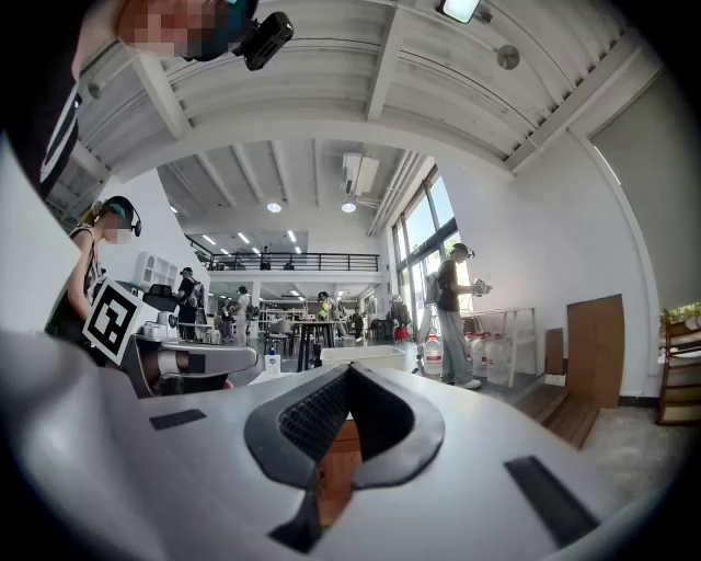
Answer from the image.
Operator: Say the depth of the surface at (448, 206). [m]
Robot: 2.94 m
Operator: What is the distance between the camera and the surface at (352, 267) (m)?
Robot: 4.94 m
Operator: Estimate how far from the lens the surface at (474, 226) is. [m]
Robot: 2.12 m
Operator: depth check: the surface at (315, 219) beyond the surface at (494, 227)? (Y/N)
Robot: Y
Operator: Work out how far the surface at (473, 195) is from the camera's viewpoint. [m]
Robot: 2.05 m
Operator: Checking: how far is the surface at (378, 268) from my camera right now (m)?
Robot: 5.04 m
Operator: Estimate the true distance between the surface at (448, 206) and the surface at (494, 227). [m]
Robot: 1.41 m
